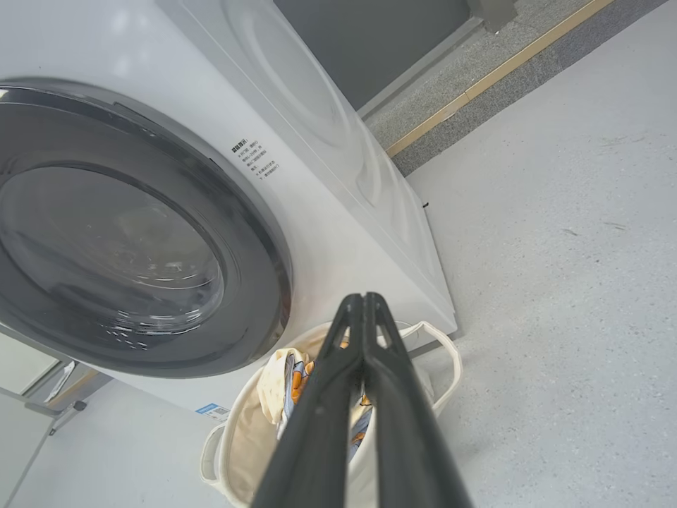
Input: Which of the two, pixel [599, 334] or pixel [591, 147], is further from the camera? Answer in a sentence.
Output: Comparing pixel [599, 334] with pixel [591, 147], the object at greater depth is pixel [591, 147].
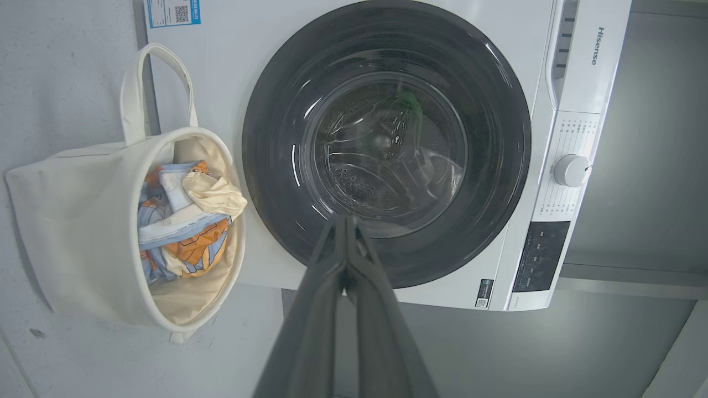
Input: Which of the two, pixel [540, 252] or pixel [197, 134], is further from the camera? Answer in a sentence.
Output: Comparing pixel [540, 252] with pixel [197, 134], the object at greater depth is pixel [540, 252].
